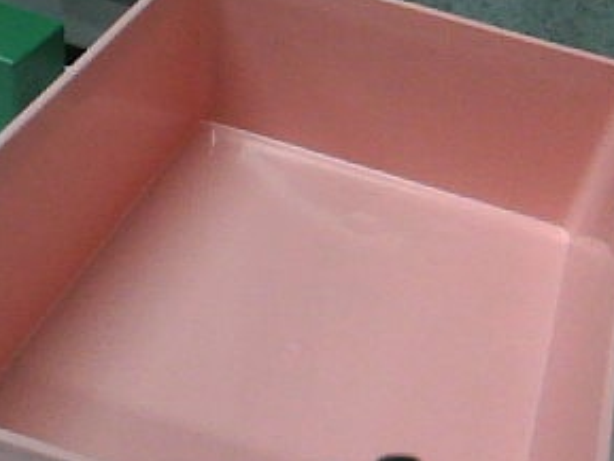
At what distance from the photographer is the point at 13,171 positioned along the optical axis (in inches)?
15.88

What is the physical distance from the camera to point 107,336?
45.7 cm

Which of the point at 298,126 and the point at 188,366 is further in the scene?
the point at 298,126

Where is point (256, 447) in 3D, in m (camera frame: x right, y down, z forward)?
(-0.021, 0.088, 0.423)

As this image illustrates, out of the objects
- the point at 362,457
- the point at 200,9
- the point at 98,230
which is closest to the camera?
the point at 362,457

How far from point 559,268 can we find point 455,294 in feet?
0.212

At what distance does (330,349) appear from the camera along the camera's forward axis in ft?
1.544

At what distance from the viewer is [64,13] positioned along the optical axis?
0.600m

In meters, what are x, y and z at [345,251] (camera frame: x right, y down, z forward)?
(0.019, 0.011, 0.524)

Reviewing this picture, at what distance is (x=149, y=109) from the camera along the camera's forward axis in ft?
1.686

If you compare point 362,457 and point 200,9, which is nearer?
point 362,457

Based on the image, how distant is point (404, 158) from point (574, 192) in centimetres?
9.3

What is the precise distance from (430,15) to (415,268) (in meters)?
0.125

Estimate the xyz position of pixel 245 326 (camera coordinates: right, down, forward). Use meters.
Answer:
(-0.028, 0.043, 0.474)

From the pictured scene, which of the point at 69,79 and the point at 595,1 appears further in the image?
the point at 595,1

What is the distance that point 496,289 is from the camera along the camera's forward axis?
1.699ft

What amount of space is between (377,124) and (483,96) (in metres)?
0.061

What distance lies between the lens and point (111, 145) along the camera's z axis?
481 mm

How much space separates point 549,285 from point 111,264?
21.7cm

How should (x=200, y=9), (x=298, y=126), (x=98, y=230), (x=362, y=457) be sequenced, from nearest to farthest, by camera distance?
(x=362, y=457) → (x=98, y=230) → (x=200, y=9) → (x=298, y=126)

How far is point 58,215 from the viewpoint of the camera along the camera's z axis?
44.7 cm

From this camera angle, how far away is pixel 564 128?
532 millimetres

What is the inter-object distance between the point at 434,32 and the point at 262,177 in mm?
119
